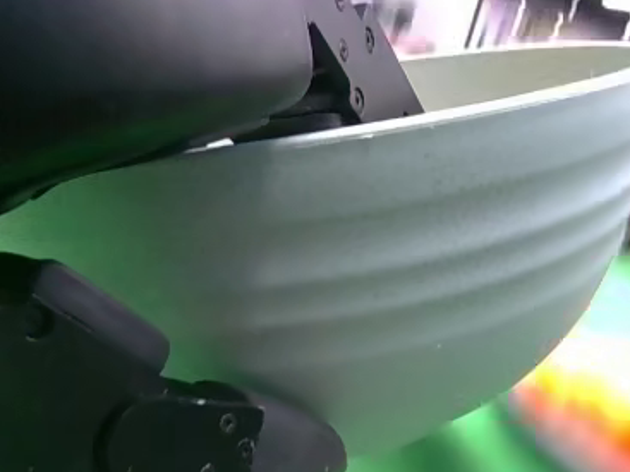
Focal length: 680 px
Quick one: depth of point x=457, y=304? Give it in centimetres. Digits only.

10.1

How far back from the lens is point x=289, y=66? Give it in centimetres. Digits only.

7.6

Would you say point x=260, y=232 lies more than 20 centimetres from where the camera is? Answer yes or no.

No.

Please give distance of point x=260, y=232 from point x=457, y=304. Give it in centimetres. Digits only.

3.2

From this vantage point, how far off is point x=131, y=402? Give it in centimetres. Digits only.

7.8

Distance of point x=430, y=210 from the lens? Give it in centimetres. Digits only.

9.0

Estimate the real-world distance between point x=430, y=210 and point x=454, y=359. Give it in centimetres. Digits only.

3.0

